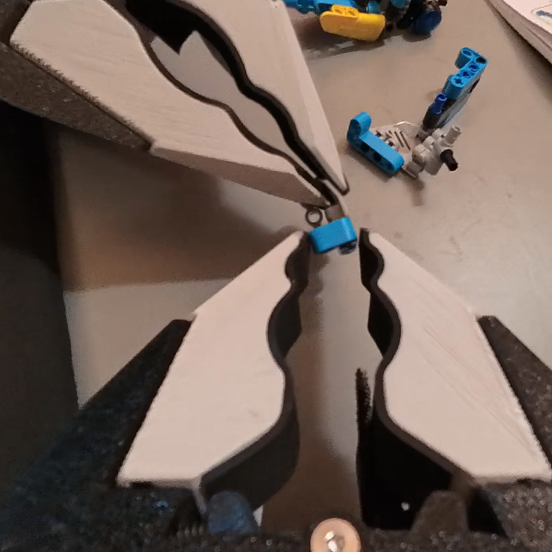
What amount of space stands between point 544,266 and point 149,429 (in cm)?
18.5

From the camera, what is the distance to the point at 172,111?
0.13m

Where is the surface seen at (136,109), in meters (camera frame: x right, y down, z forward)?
(-0.038, -0.049, 0.130)

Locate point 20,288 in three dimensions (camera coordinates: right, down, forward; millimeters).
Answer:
(-93, 5, 175)

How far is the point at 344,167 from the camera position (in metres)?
0.21

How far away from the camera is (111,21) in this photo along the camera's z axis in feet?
0.40

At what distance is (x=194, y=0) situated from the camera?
0.12m

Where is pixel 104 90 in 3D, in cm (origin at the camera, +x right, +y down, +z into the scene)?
(-4.6, -5.2, 12.7)

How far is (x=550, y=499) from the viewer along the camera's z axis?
0.178ft

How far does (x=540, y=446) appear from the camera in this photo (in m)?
0.06

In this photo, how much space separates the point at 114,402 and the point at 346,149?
0.556ft

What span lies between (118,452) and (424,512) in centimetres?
4.8

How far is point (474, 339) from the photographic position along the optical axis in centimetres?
8.3

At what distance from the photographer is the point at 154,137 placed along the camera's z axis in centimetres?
13.3

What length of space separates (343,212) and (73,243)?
0.12 metres

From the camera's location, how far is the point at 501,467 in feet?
0.19

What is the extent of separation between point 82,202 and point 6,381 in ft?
0.28
